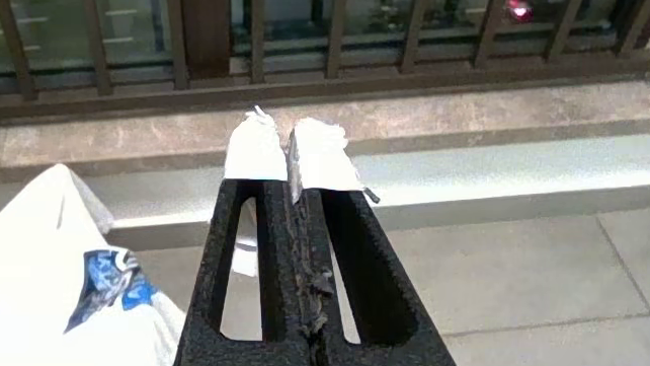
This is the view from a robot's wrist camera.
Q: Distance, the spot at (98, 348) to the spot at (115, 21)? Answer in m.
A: 0.542 m
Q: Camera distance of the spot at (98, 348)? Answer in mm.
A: 708 mm
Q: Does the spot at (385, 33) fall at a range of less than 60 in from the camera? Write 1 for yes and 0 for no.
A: 1
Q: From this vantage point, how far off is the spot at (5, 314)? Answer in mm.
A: 770 mm
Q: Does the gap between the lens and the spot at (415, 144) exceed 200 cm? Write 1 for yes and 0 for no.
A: 0
